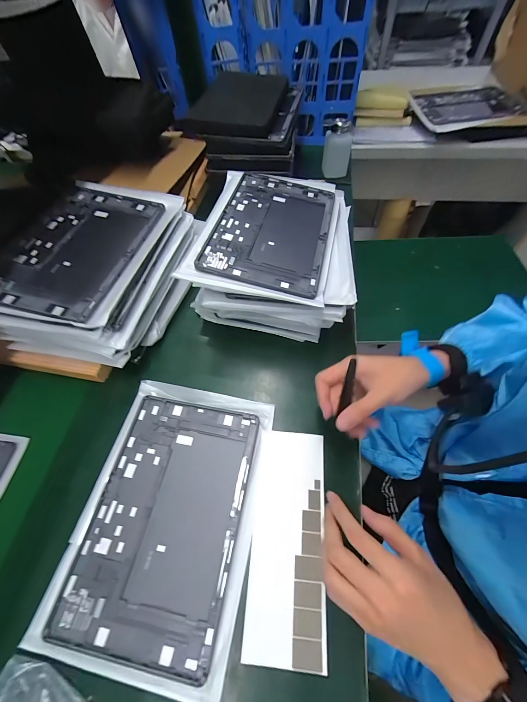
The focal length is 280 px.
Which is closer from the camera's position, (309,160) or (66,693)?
(66,693)

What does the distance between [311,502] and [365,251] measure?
81.0 cm

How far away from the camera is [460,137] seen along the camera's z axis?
0.677 metres

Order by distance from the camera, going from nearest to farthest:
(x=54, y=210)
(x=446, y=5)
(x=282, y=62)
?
(x=54, y=210), (x=282, y=62), (x=446, y=5)

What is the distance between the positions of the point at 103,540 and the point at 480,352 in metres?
0.487

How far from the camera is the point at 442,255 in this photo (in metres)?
0.861

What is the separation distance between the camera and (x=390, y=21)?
122.2cm

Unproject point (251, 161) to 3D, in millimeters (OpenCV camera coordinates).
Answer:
(-23, -363, 536)

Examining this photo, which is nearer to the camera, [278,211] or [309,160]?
[278,211]

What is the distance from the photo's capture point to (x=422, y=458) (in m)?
0.448

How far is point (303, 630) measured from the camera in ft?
0.901

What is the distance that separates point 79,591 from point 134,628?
0.071 m

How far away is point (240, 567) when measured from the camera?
0.981 ft

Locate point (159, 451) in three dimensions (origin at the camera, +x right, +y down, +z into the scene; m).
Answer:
(-0.135, 0.130, 0.362)

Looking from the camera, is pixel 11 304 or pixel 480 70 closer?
pixel 11 304

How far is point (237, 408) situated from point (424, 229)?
3.590 feet

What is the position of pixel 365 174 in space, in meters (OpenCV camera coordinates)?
(0.294, -0.512, 0.809)

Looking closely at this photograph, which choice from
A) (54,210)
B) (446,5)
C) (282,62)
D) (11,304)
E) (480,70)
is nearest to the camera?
(11,304)

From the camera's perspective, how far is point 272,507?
326mm

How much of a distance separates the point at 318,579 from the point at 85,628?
0.237m

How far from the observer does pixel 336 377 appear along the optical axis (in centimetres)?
32.4

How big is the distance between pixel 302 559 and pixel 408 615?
0.112 metres

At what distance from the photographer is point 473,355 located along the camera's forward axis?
0.337m
